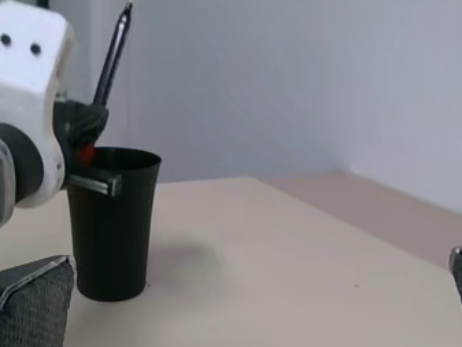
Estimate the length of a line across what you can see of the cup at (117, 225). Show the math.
Actual size: about 6.2 cm
Edge pixels: (70, 219), (149, 229)
Size in the image = sqrt((149 - 70)^2 + (229 - 219)^2) = 80 px
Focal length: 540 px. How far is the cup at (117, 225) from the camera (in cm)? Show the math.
Depth = focal length * actual size / size in the image = 540 * 6.2 / 80 = 41.9 cm
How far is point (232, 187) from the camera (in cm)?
77.3
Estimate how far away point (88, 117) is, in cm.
35.9
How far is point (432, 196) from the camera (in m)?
0.774
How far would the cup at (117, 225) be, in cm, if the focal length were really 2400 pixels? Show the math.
Depth = focal length * actual size / size in the image = 2400 * 6.2 / 80 = 186.0 cm
